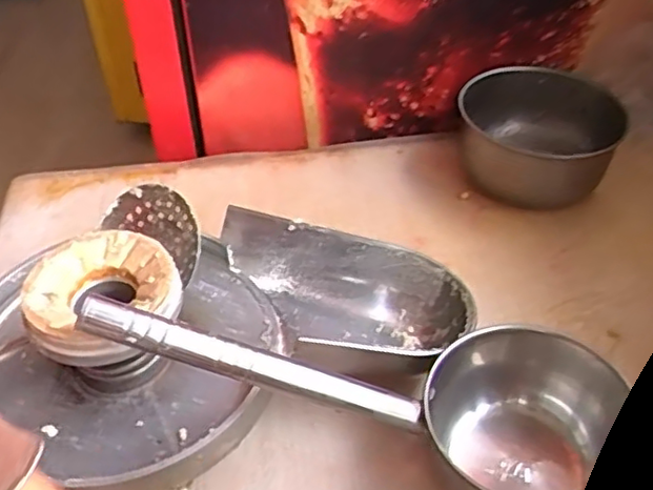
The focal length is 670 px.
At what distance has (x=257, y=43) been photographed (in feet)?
2.563

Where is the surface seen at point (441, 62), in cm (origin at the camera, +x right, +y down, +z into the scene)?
(13.6, -21.6, 79.6)

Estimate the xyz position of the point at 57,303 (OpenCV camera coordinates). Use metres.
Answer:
(-0.189, 0.041, 0.471)

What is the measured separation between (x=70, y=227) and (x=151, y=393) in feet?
1.002

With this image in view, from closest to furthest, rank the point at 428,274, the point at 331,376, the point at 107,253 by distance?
the point at 331,376 → the point at 107,253 → the point at 428,274

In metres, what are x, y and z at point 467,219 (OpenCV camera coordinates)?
(0.154, -0.028, 0.734)

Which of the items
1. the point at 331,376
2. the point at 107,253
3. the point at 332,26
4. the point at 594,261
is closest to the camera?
the point at 331,376

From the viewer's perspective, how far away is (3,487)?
0.927ft

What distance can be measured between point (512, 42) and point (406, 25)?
0.424 feet

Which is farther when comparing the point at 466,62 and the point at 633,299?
the point at 466,62

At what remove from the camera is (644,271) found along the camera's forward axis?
67.5 cm

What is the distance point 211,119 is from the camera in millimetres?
832

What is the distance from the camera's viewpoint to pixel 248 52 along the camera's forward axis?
786 mm

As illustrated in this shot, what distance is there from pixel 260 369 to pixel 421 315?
21.2 cm

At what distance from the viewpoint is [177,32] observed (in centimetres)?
76.9

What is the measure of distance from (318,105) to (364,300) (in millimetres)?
328

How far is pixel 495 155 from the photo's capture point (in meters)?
0.703

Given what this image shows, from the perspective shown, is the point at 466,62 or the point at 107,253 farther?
the point at 466,62

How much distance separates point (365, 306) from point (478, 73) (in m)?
0.362

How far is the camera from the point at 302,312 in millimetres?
600

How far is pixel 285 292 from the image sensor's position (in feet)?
2.010

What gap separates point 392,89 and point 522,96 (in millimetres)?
155

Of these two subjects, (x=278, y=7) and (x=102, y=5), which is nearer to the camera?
(x=278, y=7)
